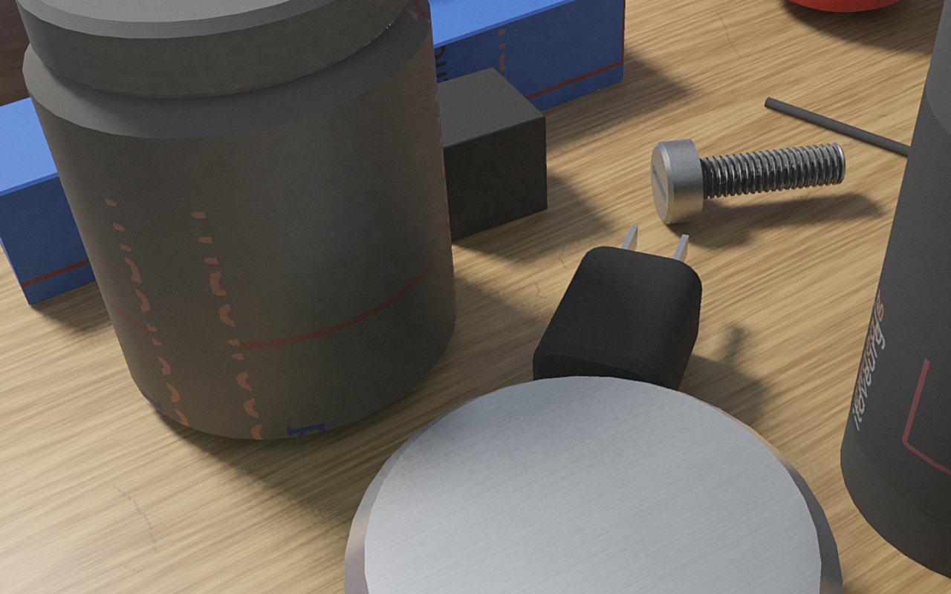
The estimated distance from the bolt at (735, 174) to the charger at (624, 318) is 83 mm.
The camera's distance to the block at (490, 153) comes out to 300 mm.
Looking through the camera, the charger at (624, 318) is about 242 mm away.
